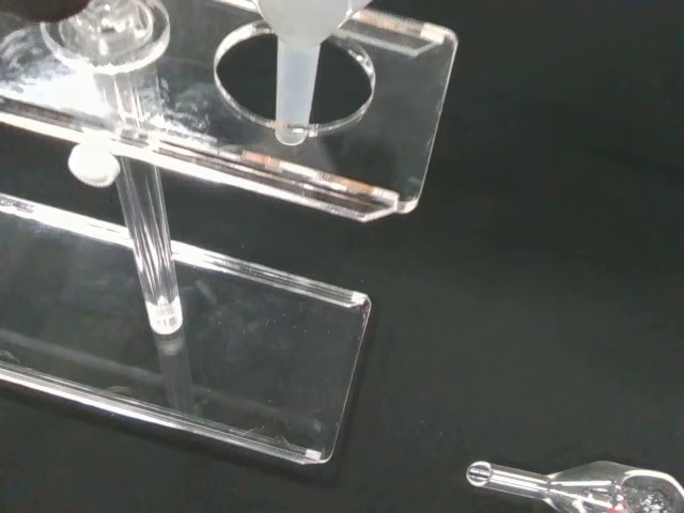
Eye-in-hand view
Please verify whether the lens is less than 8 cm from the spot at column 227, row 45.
No.
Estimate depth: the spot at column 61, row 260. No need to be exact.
35 cm.
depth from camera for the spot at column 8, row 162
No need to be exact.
38 cm.
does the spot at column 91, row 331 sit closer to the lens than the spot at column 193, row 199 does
Yes.
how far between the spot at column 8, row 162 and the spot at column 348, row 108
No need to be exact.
28 cm.
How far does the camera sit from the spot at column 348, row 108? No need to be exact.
18 cm.
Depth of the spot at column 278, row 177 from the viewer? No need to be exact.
17 cm.
